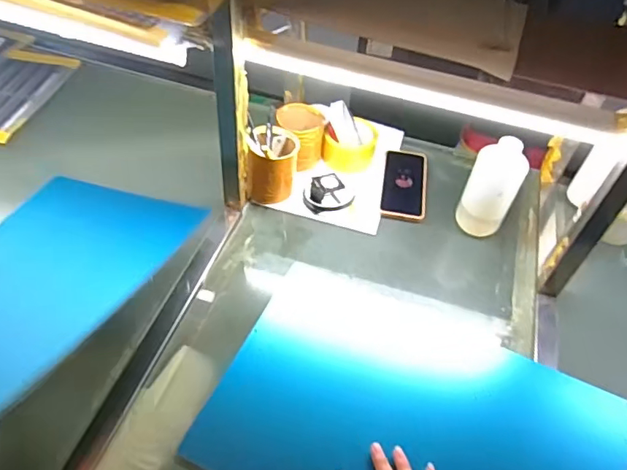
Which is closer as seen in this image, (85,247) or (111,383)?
(111,383)

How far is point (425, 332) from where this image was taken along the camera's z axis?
0.746 m

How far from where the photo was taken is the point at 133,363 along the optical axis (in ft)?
2.143

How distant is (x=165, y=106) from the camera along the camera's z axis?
1.179 metres

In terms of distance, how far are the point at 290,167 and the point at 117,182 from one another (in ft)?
1.918

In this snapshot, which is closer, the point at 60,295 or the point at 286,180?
the point at 60,295

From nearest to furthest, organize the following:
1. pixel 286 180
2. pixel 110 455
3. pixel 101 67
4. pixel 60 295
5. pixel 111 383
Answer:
pixel 110 455 < pixel 111 383 < pixel 60 295 < pixel 286 180 < pixel 101 67

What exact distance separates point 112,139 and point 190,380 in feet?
2.427

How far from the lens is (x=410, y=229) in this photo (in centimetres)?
85.1

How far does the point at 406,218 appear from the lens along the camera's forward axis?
2.793 ft

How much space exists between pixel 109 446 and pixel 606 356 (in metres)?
1.481

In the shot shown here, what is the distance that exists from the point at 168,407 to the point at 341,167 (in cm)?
49.6

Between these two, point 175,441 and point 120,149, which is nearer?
point 175,441

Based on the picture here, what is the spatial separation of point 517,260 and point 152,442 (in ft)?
1.976

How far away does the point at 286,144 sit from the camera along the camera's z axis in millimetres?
835

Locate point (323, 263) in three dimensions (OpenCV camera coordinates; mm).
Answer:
(16, 44, 782)

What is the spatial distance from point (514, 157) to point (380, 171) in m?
0.243

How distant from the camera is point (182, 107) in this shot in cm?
118.9

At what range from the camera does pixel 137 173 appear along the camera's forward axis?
4.043ft

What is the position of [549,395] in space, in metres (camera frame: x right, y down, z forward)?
(0.314, 0.214, 0.674)

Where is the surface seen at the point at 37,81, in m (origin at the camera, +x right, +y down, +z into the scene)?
(-0.568, -0.316, 1.042)

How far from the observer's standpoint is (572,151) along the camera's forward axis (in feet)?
2.930

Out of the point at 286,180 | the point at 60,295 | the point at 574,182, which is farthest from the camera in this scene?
the point at 574,182
